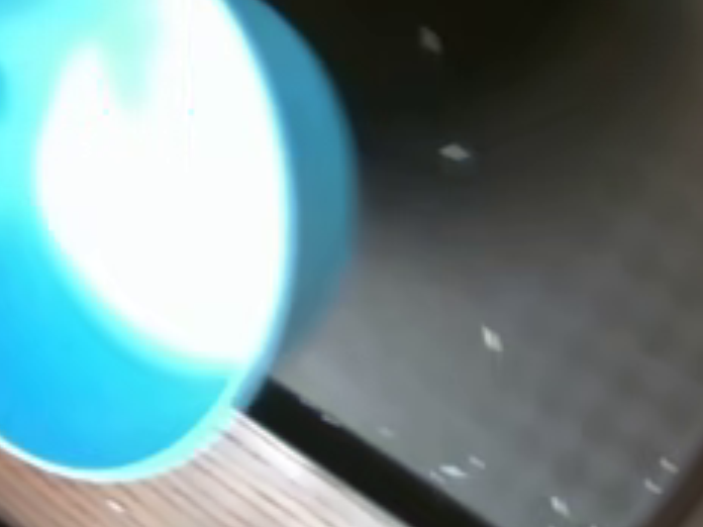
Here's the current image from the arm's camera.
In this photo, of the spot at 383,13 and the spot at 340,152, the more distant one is the spot at 383,13.
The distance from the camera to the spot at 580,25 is 311 millimetres.
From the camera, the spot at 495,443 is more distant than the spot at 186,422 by 114 millimetres.
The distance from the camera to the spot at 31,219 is 256 millimetres.
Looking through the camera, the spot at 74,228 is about 257 millimetres away.
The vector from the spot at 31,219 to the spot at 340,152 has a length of 90 millimetres.
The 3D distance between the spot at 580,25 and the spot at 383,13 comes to 65 millimetres.
